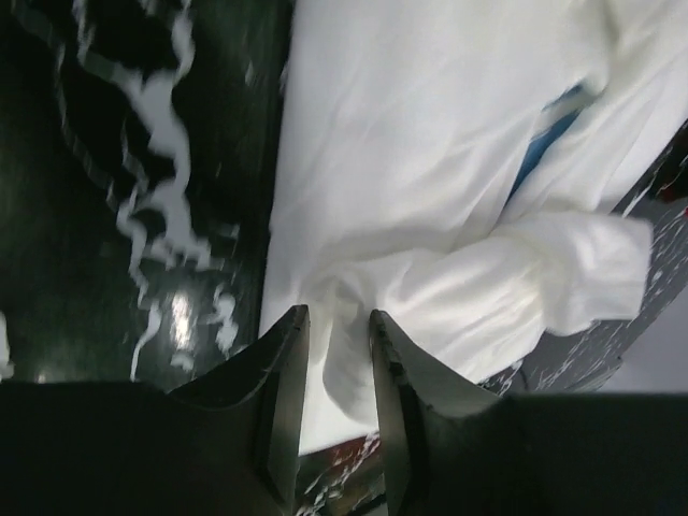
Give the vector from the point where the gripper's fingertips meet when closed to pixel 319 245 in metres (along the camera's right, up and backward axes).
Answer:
(-0.008, 0.025, -0.006)

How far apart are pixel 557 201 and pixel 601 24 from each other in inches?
3.43

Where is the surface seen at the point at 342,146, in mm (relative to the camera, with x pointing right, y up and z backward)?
(-1, 37, -134)

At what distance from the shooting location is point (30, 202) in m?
0.101

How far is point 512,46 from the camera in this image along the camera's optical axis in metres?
0.138

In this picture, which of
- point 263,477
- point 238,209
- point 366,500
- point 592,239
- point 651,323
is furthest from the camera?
point 651,323

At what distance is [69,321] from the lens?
0.127 m

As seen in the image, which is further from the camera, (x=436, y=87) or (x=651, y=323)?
(x=651, y=323)

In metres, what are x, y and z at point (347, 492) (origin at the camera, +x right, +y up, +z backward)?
(0.002, -0.219, -0.395)

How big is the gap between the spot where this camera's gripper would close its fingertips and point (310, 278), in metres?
0.022

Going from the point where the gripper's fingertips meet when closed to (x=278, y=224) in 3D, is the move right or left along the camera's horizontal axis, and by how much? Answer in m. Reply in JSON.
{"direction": "left", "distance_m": 0.021}

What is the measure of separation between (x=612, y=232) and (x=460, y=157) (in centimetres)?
12.1

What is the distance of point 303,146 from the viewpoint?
12.8 cm

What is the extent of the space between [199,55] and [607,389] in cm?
93.3

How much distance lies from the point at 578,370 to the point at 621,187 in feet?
1.453

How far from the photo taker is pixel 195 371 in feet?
0.564

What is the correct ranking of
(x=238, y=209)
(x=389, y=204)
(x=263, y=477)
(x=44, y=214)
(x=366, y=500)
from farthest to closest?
(x=366, y=500), (x=389, y=204), (x=238, y=209), (x=44, y=214), (x=263, y=477)

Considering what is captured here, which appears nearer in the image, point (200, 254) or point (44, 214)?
point (44, 214)

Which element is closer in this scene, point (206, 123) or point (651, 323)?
point (206, 123)

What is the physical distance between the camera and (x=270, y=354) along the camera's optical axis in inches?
3.80

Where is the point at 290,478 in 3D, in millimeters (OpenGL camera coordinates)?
(-13, -52, -100)

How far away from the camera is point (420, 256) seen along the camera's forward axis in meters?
0.177

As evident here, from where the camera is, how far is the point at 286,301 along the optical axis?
0.168 meters

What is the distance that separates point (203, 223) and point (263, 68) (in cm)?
4.9

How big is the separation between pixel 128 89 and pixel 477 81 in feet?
0.353

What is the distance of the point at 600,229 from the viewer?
8.74 inches

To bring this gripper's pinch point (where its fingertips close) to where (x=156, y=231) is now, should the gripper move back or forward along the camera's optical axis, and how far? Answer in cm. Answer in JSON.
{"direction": "back", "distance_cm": 2.6}
